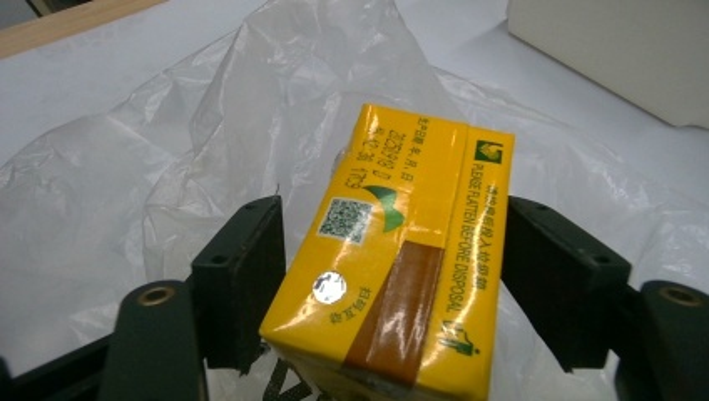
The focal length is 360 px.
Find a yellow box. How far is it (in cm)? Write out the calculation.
Position in the image: (377, 324)
Endpoints: (301, 246), (501, 266)
Size in pixels = √((501 − 301)² + (266 − 246)²) = 201 px
True size ≈ 3.8 cm
Distance = focal length × true size ÷ size in pixels = 360 × 3.8 ÷ 201 = 6.8 cm
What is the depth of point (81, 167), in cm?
17.6
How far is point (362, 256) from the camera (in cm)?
7.1
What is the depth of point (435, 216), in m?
0.076
